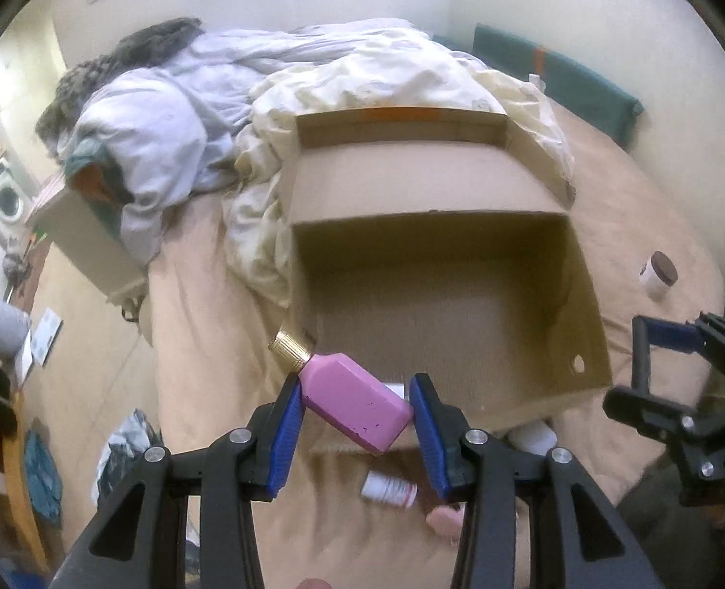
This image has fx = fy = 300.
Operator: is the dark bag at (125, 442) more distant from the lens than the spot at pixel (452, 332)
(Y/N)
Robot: Y
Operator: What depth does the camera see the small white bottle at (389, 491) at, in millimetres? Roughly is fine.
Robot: 222 millimeters
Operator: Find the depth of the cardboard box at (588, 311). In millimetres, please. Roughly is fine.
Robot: 233 millimeters
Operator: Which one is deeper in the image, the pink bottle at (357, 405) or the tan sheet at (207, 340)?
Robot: the tan sheet
